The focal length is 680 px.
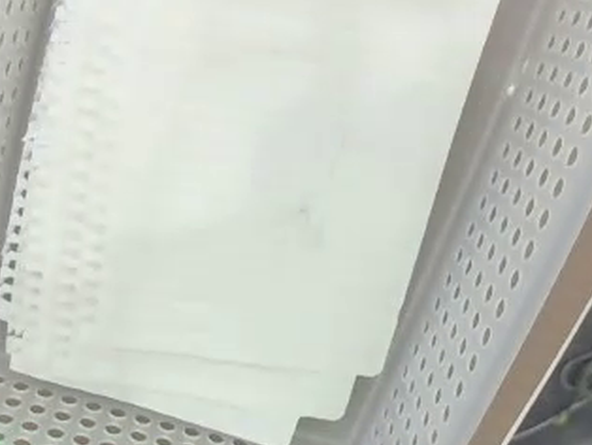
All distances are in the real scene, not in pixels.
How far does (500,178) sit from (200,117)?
11.7cm

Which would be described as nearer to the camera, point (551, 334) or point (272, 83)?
point (272, 83)

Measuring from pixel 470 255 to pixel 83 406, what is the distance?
0.589ft

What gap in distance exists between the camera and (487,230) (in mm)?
253

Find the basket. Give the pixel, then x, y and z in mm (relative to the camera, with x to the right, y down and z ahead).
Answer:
(555, 181), at (86, -15, 220)

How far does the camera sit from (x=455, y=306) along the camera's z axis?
262 mm

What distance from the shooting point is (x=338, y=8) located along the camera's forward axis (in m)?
0.254

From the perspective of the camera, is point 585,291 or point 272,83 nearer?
point 272,83

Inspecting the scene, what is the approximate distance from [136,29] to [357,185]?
0.107 m

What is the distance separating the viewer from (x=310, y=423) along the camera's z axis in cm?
31.1

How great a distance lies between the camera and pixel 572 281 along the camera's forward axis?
0.984 feet

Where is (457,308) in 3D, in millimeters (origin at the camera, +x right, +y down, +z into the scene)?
(62, 32, 259)

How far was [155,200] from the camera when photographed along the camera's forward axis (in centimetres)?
27.5

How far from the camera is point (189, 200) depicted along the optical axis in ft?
0.908

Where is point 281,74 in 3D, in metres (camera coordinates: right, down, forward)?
(-0.005, -0.058, 0.263)

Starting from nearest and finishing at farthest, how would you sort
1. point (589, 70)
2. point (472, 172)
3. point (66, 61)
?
point (589, 70), point (66, 61), point (472, 172)

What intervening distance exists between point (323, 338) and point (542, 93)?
0.139m

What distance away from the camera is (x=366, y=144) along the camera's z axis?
0.273 metres
